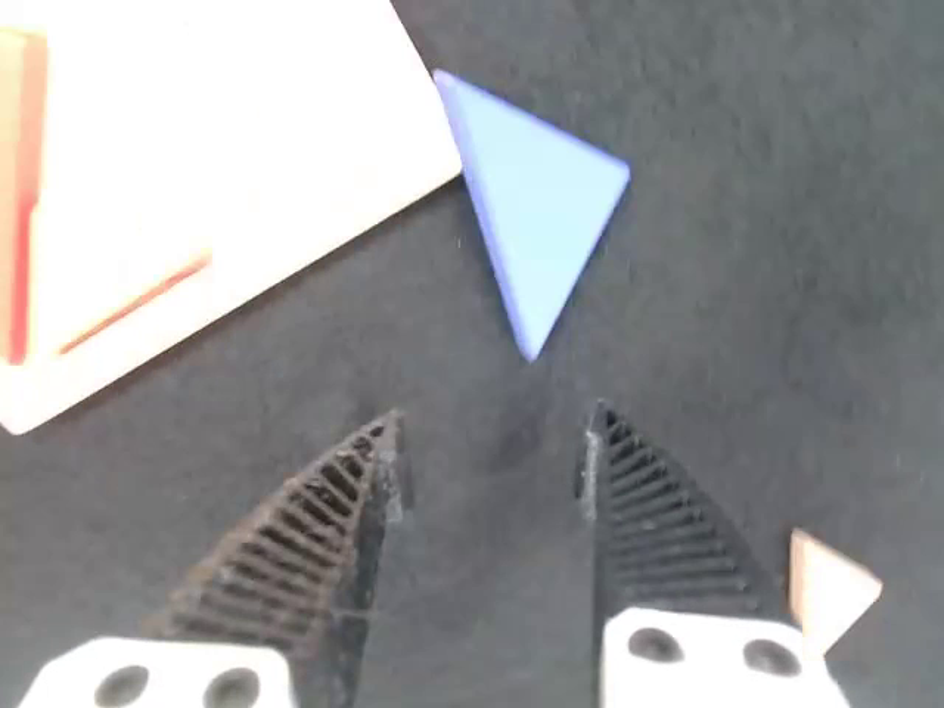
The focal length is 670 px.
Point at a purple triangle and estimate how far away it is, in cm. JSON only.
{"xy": [534, 221], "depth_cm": 15.4}
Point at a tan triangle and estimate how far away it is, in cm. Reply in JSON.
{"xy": [834, 583], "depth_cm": 20.2}
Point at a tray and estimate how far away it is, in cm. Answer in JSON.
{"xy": [297, 193], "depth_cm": 15.0}
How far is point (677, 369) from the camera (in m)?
0.177
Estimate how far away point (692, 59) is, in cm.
15.0
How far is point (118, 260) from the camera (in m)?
0.151
